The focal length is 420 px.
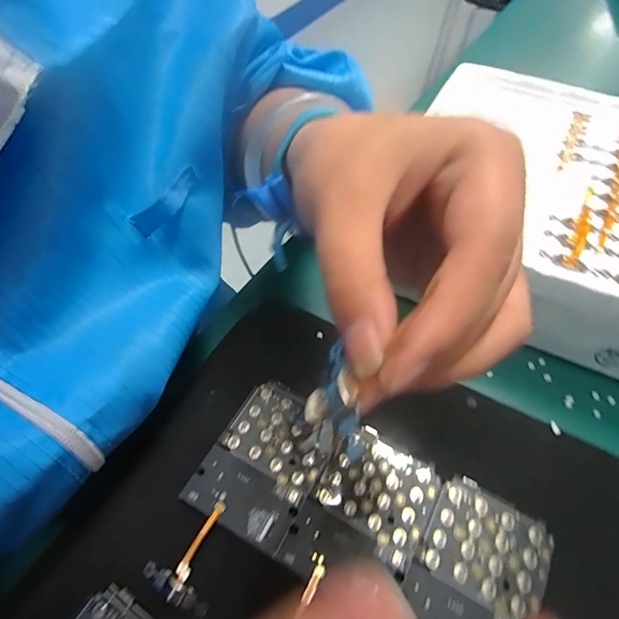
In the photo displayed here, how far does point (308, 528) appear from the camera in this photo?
0.649 ft

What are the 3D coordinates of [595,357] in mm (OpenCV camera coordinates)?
(179, 31, 276)

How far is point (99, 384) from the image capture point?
0.590 ft

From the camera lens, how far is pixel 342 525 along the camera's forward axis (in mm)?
199

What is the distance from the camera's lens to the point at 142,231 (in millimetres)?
223

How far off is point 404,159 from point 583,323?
0.641ft

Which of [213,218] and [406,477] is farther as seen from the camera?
[213,218]

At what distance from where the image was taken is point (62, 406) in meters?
0.17

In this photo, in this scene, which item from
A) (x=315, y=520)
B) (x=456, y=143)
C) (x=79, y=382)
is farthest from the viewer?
(x=315, y=520)

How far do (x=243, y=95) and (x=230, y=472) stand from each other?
0.22 meters

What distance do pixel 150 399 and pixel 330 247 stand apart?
0.412 feet

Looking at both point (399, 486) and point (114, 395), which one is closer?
point (114, 395)

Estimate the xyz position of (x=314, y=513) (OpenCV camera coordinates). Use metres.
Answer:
(0.002, 0.101, 0.202)

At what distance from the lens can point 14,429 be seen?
0.512 feet

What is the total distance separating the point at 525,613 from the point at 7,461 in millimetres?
223

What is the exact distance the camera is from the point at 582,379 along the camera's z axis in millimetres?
283

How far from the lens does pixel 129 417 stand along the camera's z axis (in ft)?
0.61

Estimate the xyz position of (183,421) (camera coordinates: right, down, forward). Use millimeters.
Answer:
(-71, 63, 231)

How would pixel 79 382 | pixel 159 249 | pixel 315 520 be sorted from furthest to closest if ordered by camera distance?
pixel 159 249 → pixel 315 520 → pixel 79 382

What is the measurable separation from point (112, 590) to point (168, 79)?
24.9 cm

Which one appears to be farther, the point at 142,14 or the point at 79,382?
the point at 142,14

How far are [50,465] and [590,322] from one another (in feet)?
0.95

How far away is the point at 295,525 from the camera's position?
0.652 feet
